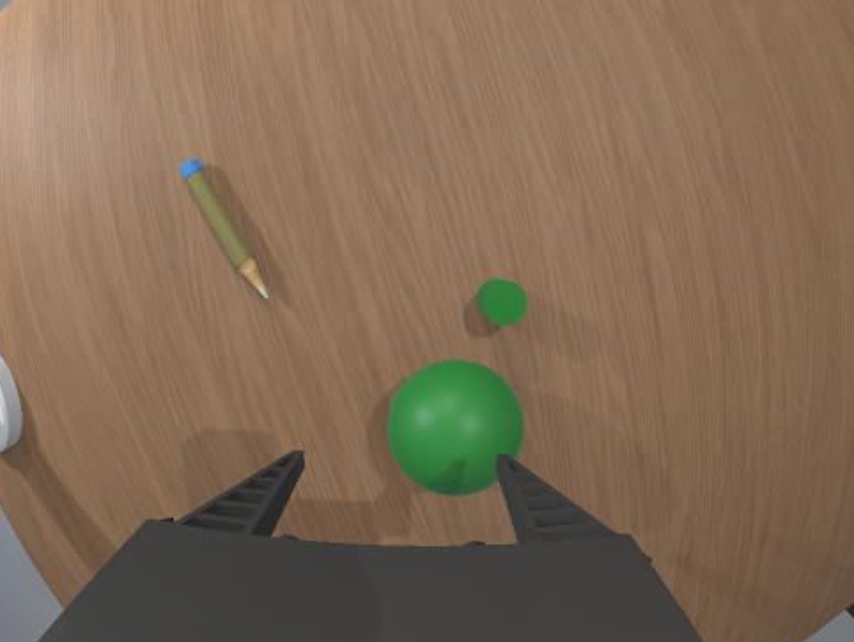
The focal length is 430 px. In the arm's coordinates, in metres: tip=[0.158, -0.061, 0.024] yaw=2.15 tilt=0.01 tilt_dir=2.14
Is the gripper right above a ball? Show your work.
Ball: pixel (454, 426)
Where the gripper would land: (403, 415)
Gap right in the picture ≈ 0.022 m
Gap up in the picture ≈ 0.000 m
Picture right, in the arm's axes = (cos(yaw), sin(yaw)) = (cos(2.15), sin(2.15)) = (-0.547, 0.837)
Picture up, in the arm's axes = (-sin(yaw), cos(yaw)) = (-0.837, -0.547)
Move = gap right × picture right + gap up × picture up = 0.022 × (-0.547, 0.837) + 0.000 × (-0.837, -0.547) = (-0.012, 0.018) m
New position = tip + move = (0.158, -0.061) + (-0.012, 0.018) = (0.146, -0.043) m
Distance to move = √((-0.012)² + 0.018²) = 0.022 m
Lined up (within 0.02 m)? 0.022 ≥ 0.02, so no
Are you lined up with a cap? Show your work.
Cap: pixel (502, 300)
Where the gripper would land: (403, 415)
Gap right in the picture ≈ 0.046 m
Gap up in the picture ≈ 0.049 m
Picture right, in the arm's axes = (cos(yaw), sin(yaw)) = (cos(2.15), sin(2.15)) = (-0.547, 0.837)
Picture up, in the arm's axes = (-sin(yaw), cos(yaw)) = (-0.837, -0.547)
Move = gap right × picture right + gap up × picture up = 0.046 × (-0.547, 0.837) + 0.049 × (-0.837, -0.547) = (-0.066, 0.012) m
New position = tip + move = (0.158, -0.061) + (-0.066, 0.012) = (0.092, -0.049) m
Distance to move = √((-0.066)² + 0.012²) = 0.067 m
Lined up (within 0.02 m)? 0.067 ≥ 0.02, so no
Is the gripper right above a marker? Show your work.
Marker: pixel (222, 222)
Where the gripper would land: (403, 415)
Gap right in the picture ≈ -0.100 m
Gap up in the picture ≈ 0.089 m
Picture right, in the arm's axes = (cos(yaw), sin(yaw)) = (cos(2.15), sin(2.15)) = (-0.547, 0.837)
Picture up, in the arm's axes = (-sin(yaw), cos(yaw)) = (-0.837, -0.547)
Move = gap right × picture right + gap up × picture up = -0.100 × (-0.547, 0.837) + 0.089 × (-0.837, -0.547) = (-0.020, -0.132) m
New position = tip + move = (0.158, -0.061) + (-0.020, -0.132) = (0.138, -0.193) m
Distance to move = √((-0.020)² + (-0.132)²) = 0.134 m
Lined up (within 0.02 m)? 0.134 ≥ 0.02, so no
